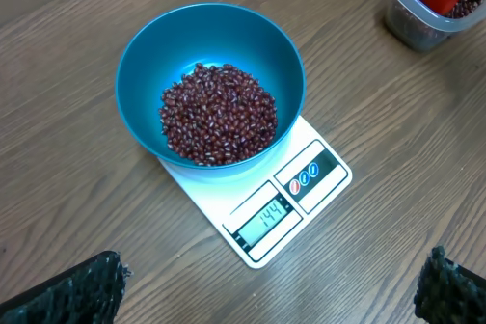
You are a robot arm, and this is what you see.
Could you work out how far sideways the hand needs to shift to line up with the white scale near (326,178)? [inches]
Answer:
right: 2.1
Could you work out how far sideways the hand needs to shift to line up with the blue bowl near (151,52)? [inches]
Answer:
left: 4.8
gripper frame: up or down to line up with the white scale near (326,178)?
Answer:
down
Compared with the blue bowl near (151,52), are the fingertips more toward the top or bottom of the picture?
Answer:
Bottom
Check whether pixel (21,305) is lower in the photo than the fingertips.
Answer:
Yes
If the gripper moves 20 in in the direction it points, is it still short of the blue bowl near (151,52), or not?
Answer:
No
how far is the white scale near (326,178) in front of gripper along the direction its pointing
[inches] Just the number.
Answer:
9.1
